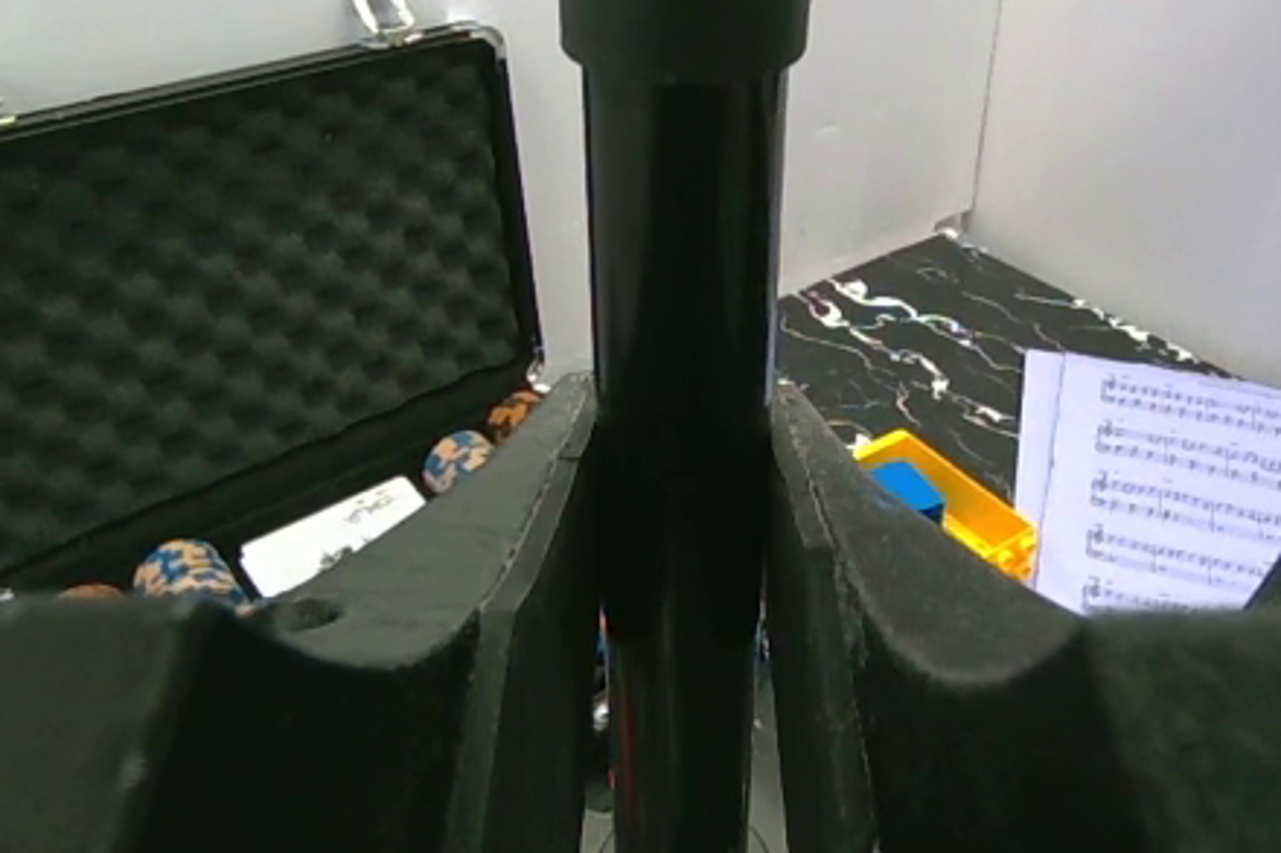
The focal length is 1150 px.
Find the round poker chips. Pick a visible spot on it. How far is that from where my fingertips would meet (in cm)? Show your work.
Where the fingertips would meet: at (683, 408), depth ≈ 14.9 cm
Round poker chips: at (181, 572), depth ≈ 51.2 cm
Forward = object depth − fingertip depth = 51.2 − 14.9 = 36.3 cm
Right of the fingertips ≈ -23.1 cm
Down from the fingertips ≈ 11.9 cm
Straight-line distance = √(forward² + right² + down²) = √(36.3² + (-23.1)² + 11.9²) = 44.6 cm
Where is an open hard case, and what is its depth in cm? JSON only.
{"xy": [196, 289], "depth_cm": 53.3}
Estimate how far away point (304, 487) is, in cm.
58.3
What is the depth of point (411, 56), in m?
0.564
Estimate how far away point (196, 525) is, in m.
0.550
